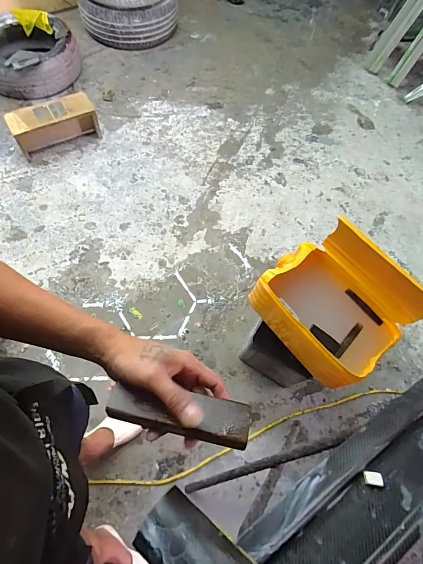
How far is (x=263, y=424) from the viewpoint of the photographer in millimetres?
1329

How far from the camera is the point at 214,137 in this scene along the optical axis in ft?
6.39

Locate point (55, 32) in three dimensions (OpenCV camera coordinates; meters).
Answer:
(-1.025, -1.631, 2.020)

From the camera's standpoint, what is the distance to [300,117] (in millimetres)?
2055

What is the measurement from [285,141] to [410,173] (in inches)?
30.25

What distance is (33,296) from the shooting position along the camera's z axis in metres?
0.37

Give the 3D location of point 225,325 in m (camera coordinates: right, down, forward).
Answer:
(0.059, 0.187, 1.475)

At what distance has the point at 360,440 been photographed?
57.1 centimetres

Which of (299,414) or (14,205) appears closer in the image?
(299,414)

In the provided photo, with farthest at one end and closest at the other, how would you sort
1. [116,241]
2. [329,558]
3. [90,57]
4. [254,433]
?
[90,57], [116,241], [254,433], [329,558]

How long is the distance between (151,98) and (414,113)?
5.736 feet

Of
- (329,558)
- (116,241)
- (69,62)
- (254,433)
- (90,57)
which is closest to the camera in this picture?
(329,558)

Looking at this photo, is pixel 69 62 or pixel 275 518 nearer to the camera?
pixel 275 518

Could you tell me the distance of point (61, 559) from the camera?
431mm

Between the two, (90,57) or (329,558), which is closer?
(329,558)

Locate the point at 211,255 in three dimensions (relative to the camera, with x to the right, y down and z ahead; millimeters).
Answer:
(-5, -135, 1603)

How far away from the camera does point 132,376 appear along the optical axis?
35.1cm

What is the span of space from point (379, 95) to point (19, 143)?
2319 millimetres

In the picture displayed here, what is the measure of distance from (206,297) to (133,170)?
0.84 meters

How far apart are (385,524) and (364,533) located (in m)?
0.03

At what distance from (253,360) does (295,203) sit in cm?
91.0

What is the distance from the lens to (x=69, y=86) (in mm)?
2034

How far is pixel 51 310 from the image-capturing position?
0.37 m
